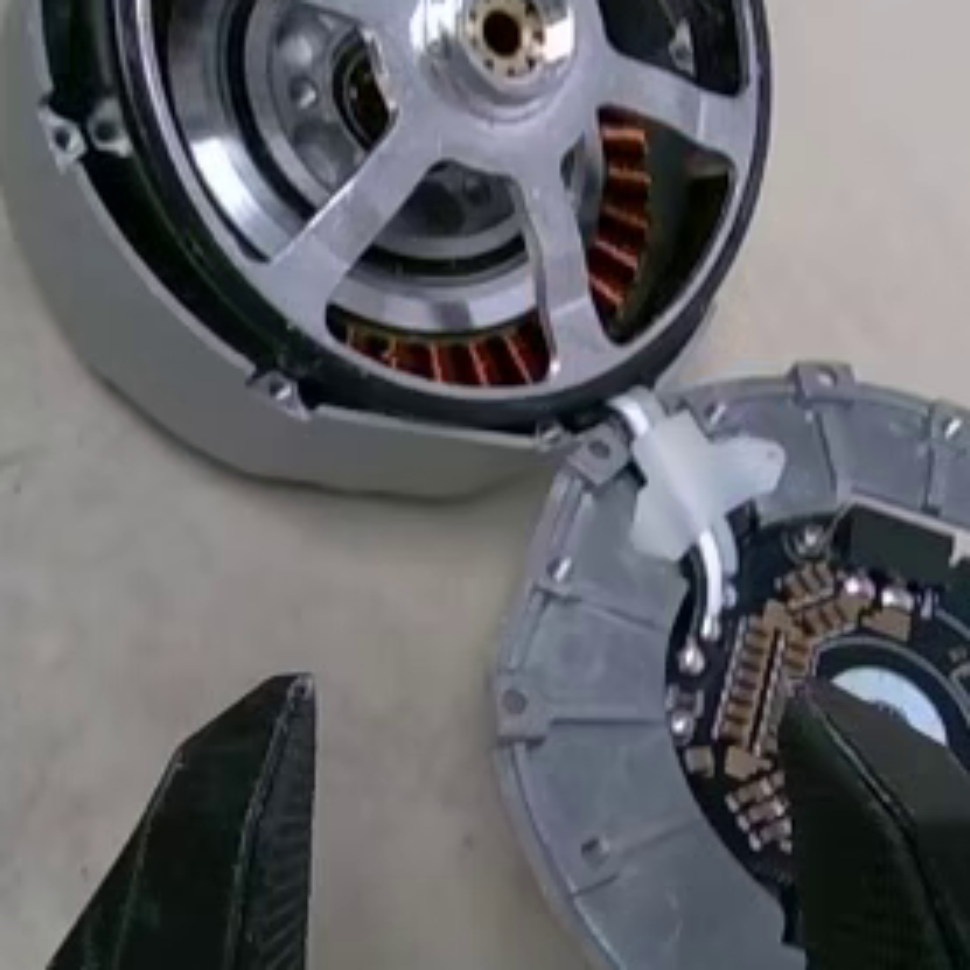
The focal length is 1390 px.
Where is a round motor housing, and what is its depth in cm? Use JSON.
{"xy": [386, 92], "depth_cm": 14.5}
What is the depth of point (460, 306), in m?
0.151
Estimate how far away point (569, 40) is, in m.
0.148
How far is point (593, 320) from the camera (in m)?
0.152
